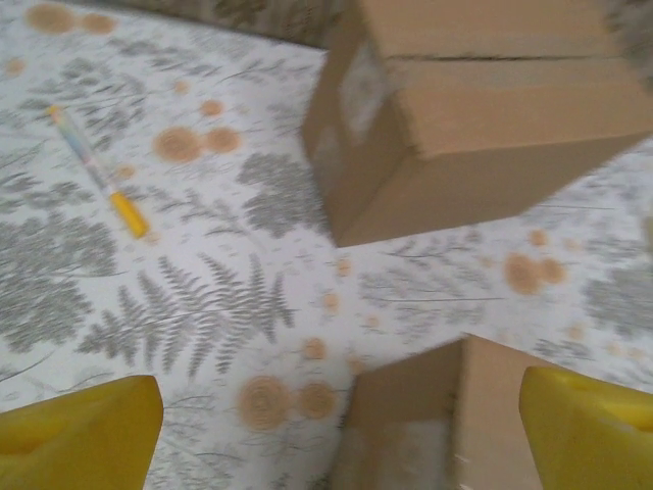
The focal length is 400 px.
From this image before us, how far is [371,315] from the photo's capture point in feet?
1.161

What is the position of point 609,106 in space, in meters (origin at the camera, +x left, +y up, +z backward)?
(-0.208, 0.103, -0.292)

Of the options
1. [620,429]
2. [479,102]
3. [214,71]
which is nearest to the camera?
[620,429]

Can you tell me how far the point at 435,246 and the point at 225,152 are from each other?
0.225m

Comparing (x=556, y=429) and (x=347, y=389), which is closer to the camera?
(x=556, y=429)

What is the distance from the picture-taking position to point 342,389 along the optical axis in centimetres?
32.2

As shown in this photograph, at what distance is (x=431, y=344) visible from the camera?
0.359 meters

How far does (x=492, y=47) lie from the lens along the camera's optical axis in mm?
276

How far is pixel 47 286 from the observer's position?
11.51 inches

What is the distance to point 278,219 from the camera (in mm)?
365

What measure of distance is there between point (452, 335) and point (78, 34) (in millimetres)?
462

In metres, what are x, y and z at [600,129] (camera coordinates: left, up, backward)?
(-0.192, 0.083, -0.280)

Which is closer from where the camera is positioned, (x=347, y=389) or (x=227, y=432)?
(x=227, y=432)

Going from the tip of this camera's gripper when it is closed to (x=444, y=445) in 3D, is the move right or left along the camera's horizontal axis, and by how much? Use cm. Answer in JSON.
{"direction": "right", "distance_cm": 4.7}

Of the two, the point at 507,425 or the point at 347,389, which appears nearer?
the point at 507,425

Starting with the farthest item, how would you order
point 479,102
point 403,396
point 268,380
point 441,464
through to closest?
point 268,380 > point 479,102 > point 403,396 > point 441,464

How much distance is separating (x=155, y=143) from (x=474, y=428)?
1.116 feet

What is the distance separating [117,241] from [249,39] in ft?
0.891

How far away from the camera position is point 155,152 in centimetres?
35.8

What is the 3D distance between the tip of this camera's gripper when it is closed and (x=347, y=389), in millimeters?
244

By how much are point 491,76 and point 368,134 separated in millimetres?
91

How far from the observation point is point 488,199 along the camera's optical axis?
1.152 feet

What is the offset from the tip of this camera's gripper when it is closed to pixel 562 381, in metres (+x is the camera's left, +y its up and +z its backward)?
(-0.045, 0.007, 0.014)

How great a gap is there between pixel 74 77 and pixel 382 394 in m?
0.386

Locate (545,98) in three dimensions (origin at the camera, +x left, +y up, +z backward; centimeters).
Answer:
(-15.0, 10.2, -27.4)

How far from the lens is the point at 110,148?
13.69 inches

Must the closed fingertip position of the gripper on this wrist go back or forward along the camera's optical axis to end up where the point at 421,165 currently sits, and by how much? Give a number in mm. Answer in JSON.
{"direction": "forward", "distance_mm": 144}
